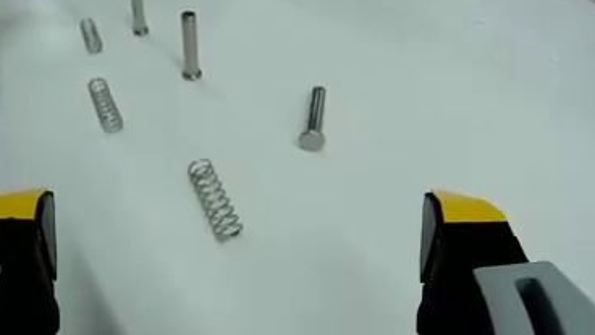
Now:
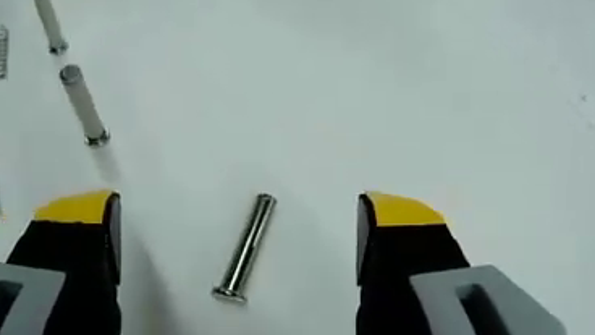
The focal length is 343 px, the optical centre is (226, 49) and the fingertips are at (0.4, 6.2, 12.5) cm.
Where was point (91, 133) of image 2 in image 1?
[188, 70]
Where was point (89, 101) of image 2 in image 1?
[194, 40]
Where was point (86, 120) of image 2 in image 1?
[188, 57]
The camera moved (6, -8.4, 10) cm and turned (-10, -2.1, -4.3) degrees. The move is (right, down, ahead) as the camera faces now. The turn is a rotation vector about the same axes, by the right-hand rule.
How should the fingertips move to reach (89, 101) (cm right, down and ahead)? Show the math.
Match in image 1: (194, 40)
Lens distortion: small
Without the rotation = (194, 40) rotated by (10, 2.1, 4.3) degrees = (209, -23)
Shift in y = -23 − 101 = -124 px
Pixels from centre = -23 − 49 = -72 px
Depth = (focal length × move down − pixels from centre × move ahead) ÷ shift = (343 × (-8.4) − (-72) × 10) ÷ (-124) = (-2881.2 − (-720)) ÷ (-124) = -2161.2 ÷ (-124) = 17.4 cm
Right of the camera ≈ -7.4 cm
Down from the camera ≈ 2.8 cm
Offset = (right, down, depth) − fingertips = (-7.4, 2.8, 17.4) − (0.4, 6.2, 12.5) = (-7.8, -3.4, 4.9) cm
Would closing now pinch that exact spot? no
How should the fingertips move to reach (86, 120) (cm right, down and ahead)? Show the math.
Match in image 1: (188, 57)
Lens distortion: large, but it has little effect on this depth
Without the rotation = (188, 57) rotated by (10, 2.1, 4.3) degrees = (202, -6)
Shift in y = -6 − 120 = -126 px
Pixels from centre = -6 − 49 = -55 px
Depth = (focal length × move down − pixels from centre × move ahead) ÷ shift = (343 × (-8.4) − (-55) × 10) ÷ (-126) = (-2881.2 − (-550)) ÷ (-126) = -2331.2 ÷ (-126) = 18.5 cm
Right of the camera ≈ -8.2 cm
Down from the camera ≈ 4.1 cm
Offset = (right, down, depth) − fingertips = (-8.2, 4.1, 18.5) − (0.4, 6.2, 12.5) = (-8.6, -2.1, 6.0) cm
Would closing now pinch that exact spot? no
